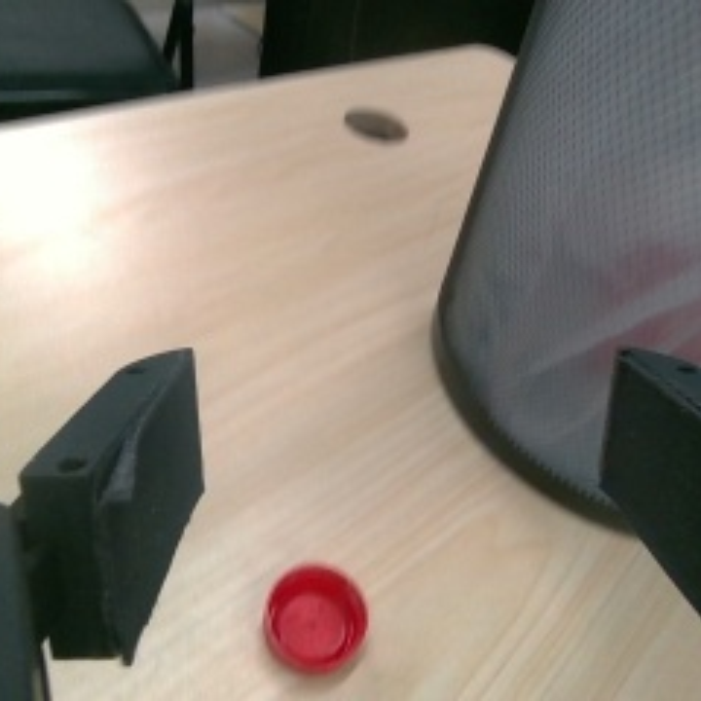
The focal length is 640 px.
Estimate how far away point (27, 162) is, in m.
0.35
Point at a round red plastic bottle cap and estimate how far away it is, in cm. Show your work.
Location: (316, 608)
Opposite edges: (292, 665), (338, 573)
Size in the image = sqrt((338 - 292)**2 + (665 - 573)**2) = 103 px
True size ~ 3.1 cm
Depth = focal length * true size / size in the image = 640 * 3.1 / 103 = 19.3 cm
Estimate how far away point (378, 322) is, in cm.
31.7
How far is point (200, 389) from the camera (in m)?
0.27
